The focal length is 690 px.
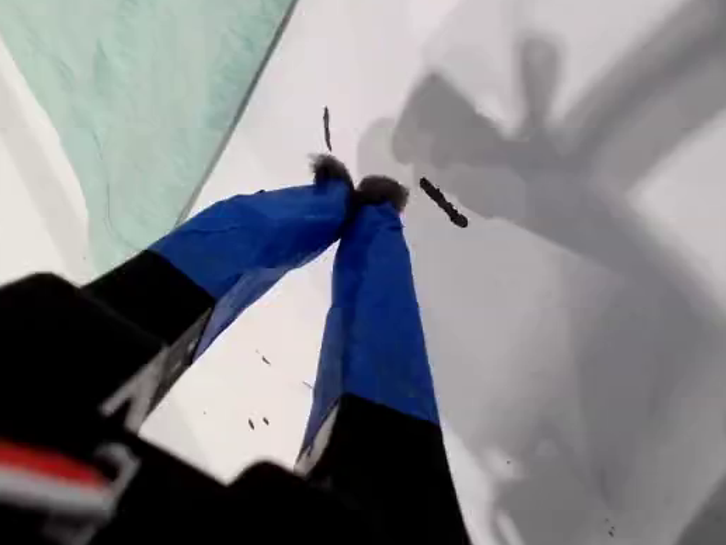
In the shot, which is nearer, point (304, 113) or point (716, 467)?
point (716, 467)

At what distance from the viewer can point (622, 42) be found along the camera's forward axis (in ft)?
0.441

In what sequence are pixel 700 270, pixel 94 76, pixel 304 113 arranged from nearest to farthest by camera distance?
1. pixel 700 270
2. pixel 304 113
3. pixel 94 76

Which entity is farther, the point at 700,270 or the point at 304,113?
the point at 304,113

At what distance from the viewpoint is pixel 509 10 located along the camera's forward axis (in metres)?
0.148

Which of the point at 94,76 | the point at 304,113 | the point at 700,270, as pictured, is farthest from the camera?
the point at 94,76

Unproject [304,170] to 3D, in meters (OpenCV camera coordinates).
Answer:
(-0.017, -0.030, 0.201)

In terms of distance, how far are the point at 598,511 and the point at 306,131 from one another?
0.407 ft

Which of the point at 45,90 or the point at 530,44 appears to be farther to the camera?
the point at 45,90

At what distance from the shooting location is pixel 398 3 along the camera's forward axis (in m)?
0.166

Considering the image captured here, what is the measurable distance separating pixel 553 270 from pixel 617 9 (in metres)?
0.055

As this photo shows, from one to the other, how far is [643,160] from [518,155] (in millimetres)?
27

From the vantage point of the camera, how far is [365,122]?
0.181 m

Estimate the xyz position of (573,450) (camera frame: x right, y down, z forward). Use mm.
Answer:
(49, 41, 163)

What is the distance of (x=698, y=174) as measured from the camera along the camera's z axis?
13.1cm

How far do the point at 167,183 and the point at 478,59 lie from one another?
0.450 feet

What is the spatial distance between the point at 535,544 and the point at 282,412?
0.093 meters

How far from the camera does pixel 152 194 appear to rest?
0.260 meters

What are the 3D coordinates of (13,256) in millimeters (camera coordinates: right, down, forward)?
(-189, -9, 370)

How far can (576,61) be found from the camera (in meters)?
0.141

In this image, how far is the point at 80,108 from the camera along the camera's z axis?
0.934 feet

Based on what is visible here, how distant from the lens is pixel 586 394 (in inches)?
6.19

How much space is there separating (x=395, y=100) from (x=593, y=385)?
8.3 cm
